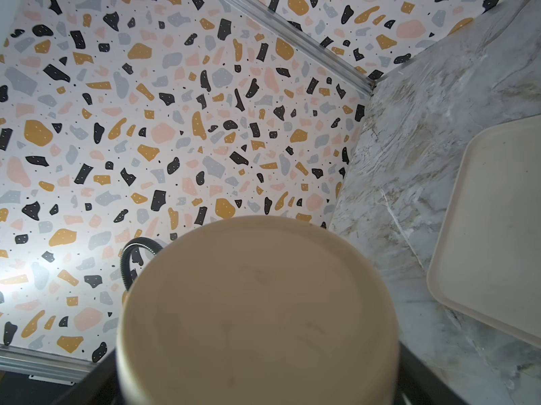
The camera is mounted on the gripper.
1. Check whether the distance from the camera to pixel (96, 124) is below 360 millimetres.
No.
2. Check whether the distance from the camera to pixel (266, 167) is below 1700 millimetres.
Yes.
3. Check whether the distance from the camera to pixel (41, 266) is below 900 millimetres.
Yes.
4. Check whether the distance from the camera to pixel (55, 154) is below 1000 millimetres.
Yes.
